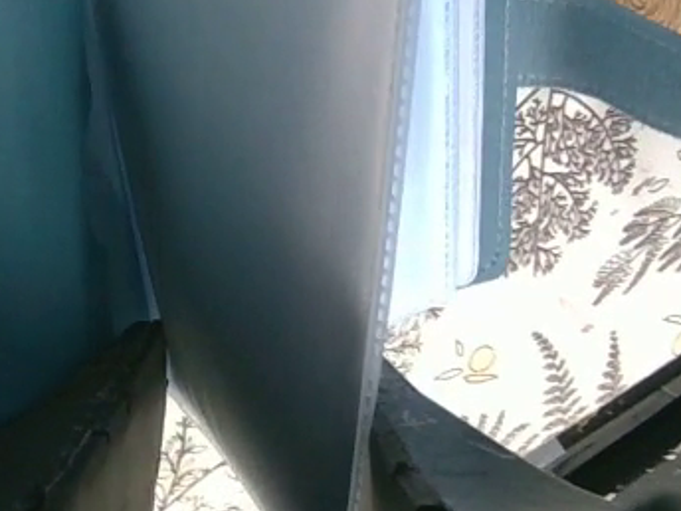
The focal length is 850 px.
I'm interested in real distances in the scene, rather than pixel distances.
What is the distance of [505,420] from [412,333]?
4.5 centimetres

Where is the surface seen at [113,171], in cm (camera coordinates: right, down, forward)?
(-3.6, -1.3, 13.1)

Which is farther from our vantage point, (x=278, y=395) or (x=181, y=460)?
(x=181, y=460)

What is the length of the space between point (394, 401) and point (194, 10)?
0.178 ft

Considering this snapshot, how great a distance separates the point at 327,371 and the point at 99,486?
36 mm

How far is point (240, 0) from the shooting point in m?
0.10

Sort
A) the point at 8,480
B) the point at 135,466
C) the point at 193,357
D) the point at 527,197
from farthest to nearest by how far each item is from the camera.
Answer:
1. the point at 527,197
2. the point at 193,357
3. the point at 135,466
4. the point at 8,480

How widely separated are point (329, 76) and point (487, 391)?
0.14 m

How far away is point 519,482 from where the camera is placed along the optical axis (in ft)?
0.27

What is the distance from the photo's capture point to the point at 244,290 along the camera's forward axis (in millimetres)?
116

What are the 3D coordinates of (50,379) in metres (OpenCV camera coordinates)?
(-0.042, 0.018, 0.120)

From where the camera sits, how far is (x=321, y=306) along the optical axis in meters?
0.11

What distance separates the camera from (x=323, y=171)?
0.10m

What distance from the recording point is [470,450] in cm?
9.2

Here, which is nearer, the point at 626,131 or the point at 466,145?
the point at 466,145

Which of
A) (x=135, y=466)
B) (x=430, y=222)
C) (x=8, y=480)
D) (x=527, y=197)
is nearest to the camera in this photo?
(x=8, y=480)

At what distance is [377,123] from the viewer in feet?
0.30

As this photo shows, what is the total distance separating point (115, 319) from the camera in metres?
0.14

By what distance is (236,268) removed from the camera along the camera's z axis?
0.12 metres

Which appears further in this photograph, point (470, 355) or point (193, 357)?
point (470, 355)

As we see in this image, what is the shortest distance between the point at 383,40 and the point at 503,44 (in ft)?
0.27

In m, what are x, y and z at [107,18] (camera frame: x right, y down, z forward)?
(-0.033, -0.034, 0.118)

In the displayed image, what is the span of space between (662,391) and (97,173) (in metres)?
0.19
